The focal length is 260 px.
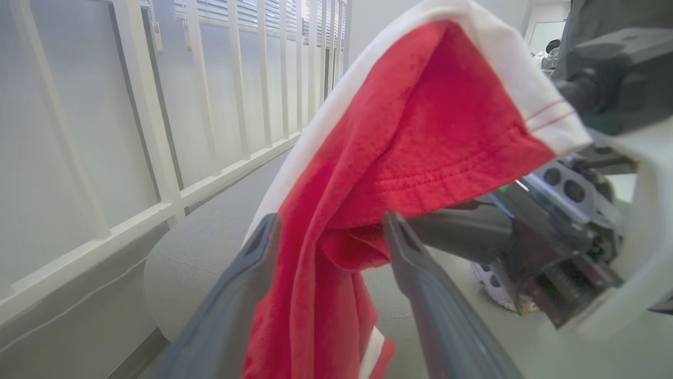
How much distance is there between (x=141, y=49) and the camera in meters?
0.533

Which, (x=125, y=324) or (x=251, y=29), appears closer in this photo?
(x=125, y=324)

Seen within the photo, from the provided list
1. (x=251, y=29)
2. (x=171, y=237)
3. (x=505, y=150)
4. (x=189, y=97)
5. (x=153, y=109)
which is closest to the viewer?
(x=505, y=150)

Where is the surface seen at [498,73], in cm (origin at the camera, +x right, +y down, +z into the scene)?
(6.3, -5.0, 9.9)

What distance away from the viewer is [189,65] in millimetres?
790

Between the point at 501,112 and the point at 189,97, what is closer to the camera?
the point at 501,112

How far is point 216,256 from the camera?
0.454 m

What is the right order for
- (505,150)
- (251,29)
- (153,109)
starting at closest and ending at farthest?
(505,150) → (153,109) → (251,29)

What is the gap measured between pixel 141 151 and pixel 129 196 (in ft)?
0.431

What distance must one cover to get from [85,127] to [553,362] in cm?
134.9

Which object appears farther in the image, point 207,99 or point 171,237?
point 207,99

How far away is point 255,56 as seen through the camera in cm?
110.2

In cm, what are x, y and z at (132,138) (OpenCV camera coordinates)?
(-57.5, -17.5, 69.0)

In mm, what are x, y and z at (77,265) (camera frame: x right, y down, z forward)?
(-604, 150, 557)

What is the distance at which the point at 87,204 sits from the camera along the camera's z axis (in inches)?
23.16

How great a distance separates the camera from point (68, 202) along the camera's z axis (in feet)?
1.791

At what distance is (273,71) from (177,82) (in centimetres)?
55.5

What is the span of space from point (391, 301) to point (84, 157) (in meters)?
0.781

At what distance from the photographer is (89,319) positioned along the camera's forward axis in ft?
2.005

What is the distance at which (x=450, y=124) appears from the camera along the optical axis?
106mm

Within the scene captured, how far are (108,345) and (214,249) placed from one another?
0.415 m

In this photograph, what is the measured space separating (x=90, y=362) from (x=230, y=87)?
93.4 centimetres

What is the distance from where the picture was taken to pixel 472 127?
10.4 centimetres
